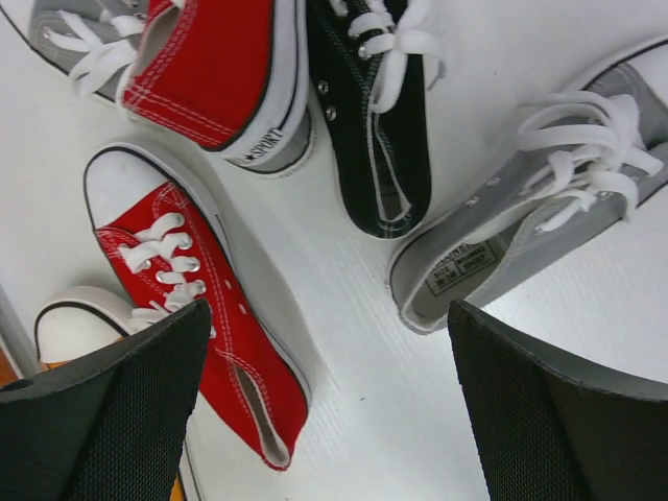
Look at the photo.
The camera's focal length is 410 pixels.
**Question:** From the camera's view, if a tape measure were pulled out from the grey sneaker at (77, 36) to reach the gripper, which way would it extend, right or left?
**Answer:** Right

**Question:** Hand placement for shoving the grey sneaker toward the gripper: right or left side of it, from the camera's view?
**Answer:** Left

